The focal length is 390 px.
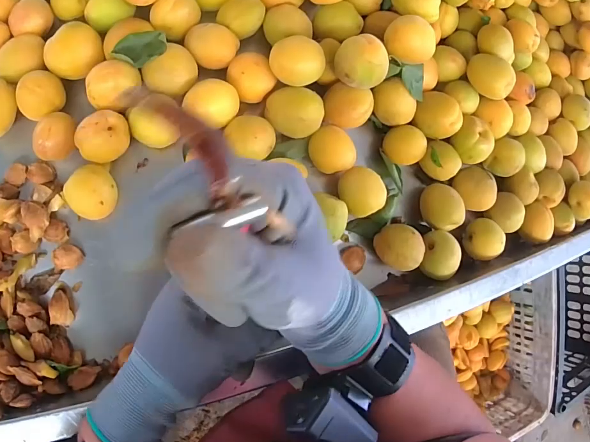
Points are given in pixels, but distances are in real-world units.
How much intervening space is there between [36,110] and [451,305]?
39.3 cm

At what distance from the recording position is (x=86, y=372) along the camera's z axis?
271 mm

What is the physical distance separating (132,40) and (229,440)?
0.420m

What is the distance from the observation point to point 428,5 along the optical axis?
0.318 meters

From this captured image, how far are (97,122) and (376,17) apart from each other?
0.894 ft

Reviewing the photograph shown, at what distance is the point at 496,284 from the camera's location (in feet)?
1.151

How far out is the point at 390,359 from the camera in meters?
0.220

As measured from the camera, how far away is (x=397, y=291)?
36.3 cm

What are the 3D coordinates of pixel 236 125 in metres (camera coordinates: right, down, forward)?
(-0.046, -0.077, 0.307)

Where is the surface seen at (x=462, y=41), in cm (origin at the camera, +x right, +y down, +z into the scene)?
(18.3, -20.2, 37.3)

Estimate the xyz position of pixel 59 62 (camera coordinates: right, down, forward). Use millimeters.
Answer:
(-183, -133, 254)

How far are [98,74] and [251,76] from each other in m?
0.121

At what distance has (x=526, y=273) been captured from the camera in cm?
36.3

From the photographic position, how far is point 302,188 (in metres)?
0.168

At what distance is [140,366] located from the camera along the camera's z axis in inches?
8.47

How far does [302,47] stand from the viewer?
0.294 m
